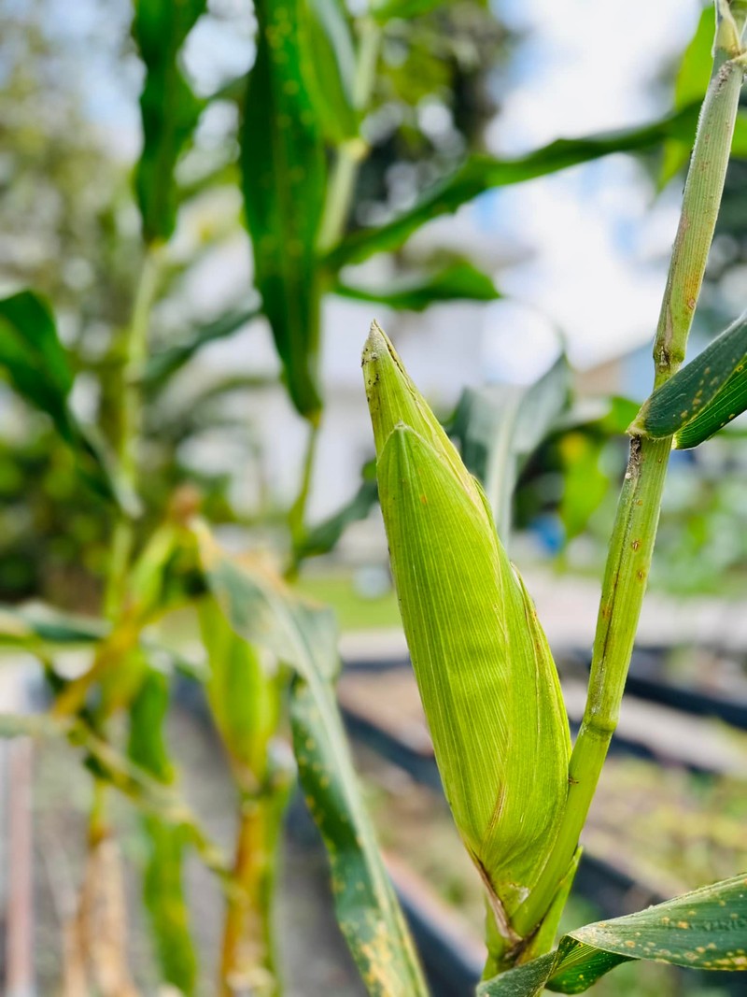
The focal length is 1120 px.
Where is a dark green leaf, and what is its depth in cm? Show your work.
Position in the image: (504, 176)
Edge pixels: (328, 256), (696, 106)
Size in the image = √((696 - 328)² + (256 - 106)²) = 397 px
Physical size ≈ 24.5 cm
Distance from the camera = focal length · physical size / size in the image = 1120 · 24.5 / 397 = 69.1 cm
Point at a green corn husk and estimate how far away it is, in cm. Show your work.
Position in the image: (468, 642)
Edge pixels: (378, 328), (513, 941)
Size in the image = √((513 - 378)² + (941 - 328)²) = 628 px
Physical size ≈ 22.5 cm
Distance from the camera = focal length · physical size / size in the image = 1120 · 22.5 / 628 = 40.1 cm
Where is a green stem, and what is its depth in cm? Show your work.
Position in the image: (131, 426)
Edge pixels: (109, 618), (148, 247)
Size in the image = √((148 - 109)² + (618 - 247)²) = 373 px
Physical size ≈ 28.9 cm
Distance from the camera = focal length · physical size / size in the image = 1120 · 28.9 / 373 = 86.8 cm
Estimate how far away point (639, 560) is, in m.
0.39
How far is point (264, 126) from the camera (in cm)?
64.3
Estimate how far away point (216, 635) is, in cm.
80.0
